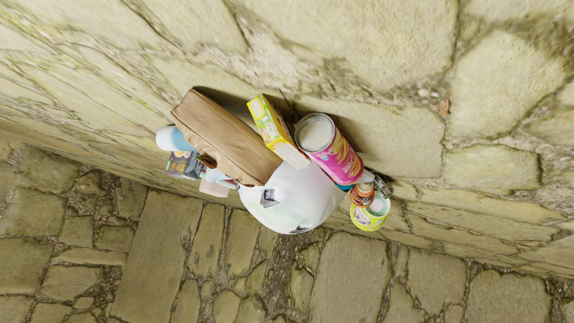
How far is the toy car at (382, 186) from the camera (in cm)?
98.3
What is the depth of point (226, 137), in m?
0.671
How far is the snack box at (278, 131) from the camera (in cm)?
68.3
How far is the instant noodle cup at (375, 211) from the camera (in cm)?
120.2
